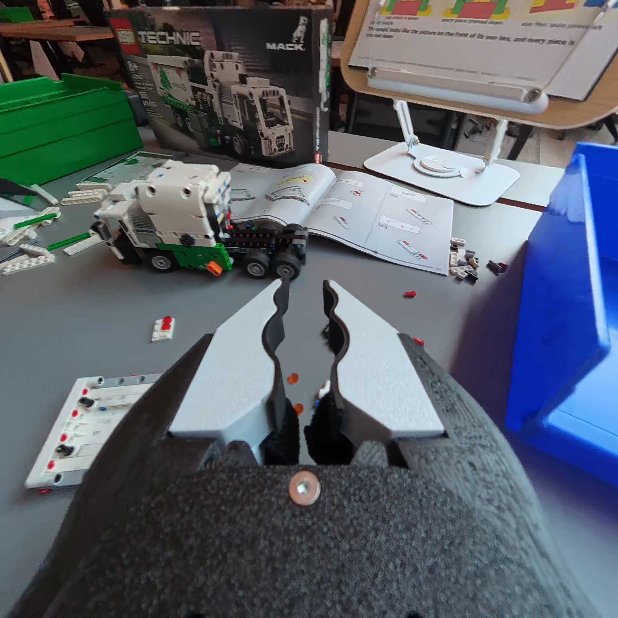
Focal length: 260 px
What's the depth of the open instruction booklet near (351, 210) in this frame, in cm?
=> Close to 34.8cm.
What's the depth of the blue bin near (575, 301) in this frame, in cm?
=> Close to 14.9cm.
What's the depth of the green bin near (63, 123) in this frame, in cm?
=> Close to 43.0cm.
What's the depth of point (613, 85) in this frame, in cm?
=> Close to 24.5cm.
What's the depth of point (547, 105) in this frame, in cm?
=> Close to 27.0cm.
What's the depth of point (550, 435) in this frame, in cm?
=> Close to 14.3cm.
